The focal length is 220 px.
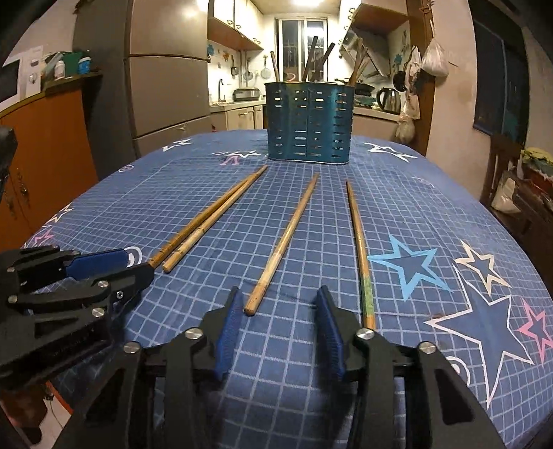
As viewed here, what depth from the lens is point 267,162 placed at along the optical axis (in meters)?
0.36

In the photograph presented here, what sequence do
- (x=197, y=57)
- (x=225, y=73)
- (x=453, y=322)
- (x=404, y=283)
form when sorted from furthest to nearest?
(x=225, y=73)
(x=197, y=57)
(x=404, y=283)
(x=453, y=322)

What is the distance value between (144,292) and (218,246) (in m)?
0.07

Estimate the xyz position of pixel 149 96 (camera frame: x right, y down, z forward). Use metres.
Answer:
(-0.507, -0.519, 0.653)

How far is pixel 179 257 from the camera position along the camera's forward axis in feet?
0.52

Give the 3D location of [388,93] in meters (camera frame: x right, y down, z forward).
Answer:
(0.832, -1.000, 1.271)

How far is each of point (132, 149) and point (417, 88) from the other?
1.56 metres

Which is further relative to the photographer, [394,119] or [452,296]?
[394,119]

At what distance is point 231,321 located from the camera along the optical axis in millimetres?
94

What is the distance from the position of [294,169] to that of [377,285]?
0.779 feet

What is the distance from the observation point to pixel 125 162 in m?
0.74

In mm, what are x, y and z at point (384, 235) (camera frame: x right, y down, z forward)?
(98, 9, 182)

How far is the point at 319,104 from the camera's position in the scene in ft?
1.01

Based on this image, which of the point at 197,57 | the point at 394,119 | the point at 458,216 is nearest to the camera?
the point at 458,216

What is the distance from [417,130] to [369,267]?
138.6 centimetres

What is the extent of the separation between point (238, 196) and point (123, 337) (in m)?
0.19

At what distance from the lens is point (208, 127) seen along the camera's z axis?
1128mm

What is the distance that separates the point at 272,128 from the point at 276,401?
0.38 metres

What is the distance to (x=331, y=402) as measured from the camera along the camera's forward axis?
73mm

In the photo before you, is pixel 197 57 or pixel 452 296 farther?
pixel 197 57

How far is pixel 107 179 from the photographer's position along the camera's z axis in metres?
0.38

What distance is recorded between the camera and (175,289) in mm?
135

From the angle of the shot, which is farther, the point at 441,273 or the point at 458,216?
the point at 458,216
